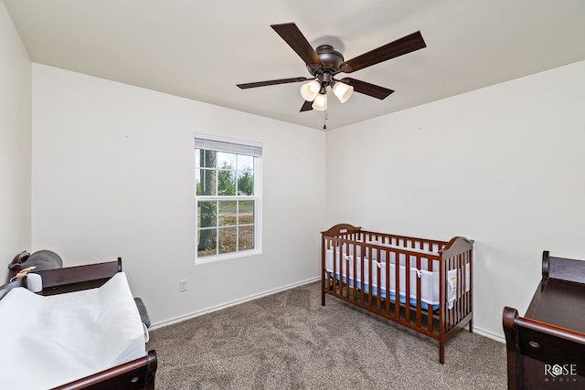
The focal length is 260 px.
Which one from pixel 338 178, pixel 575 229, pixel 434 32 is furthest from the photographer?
pixel 338 178

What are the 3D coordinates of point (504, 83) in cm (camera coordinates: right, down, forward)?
(180, -95, 220)

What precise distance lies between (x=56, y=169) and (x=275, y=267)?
236 cm

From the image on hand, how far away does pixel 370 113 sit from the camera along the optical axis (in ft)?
9.94

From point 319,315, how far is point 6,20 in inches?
123

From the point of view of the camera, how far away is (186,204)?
2627mm

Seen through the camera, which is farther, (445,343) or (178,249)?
(178,249)

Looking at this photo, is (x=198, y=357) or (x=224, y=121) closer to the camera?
(x=198, y=357)

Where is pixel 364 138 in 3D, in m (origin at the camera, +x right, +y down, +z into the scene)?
(0.92, -0.73, 3.32)

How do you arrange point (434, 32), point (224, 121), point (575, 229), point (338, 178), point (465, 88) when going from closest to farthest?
point (434, 32), point (575, 229), point (465, 88), point (224, 121), point (338, 178)

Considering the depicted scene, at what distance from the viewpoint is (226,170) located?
117 inches

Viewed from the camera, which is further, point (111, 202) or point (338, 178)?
point (338, 178)

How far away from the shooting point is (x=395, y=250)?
2.28 metres

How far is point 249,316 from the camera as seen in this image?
8.74 feet

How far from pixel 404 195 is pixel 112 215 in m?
2.90

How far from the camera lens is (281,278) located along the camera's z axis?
338 centimetres

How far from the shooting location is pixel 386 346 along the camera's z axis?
2.15 m

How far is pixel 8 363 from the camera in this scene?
71cm

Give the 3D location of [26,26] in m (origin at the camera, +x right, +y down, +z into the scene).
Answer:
(-1.56, -0.98, 1.51)

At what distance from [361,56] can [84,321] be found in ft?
5.84

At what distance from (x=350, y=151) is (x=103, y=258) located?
116 inches

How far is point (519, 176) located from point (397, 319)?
1.58m

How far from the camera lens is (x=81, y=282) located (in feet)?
5.27
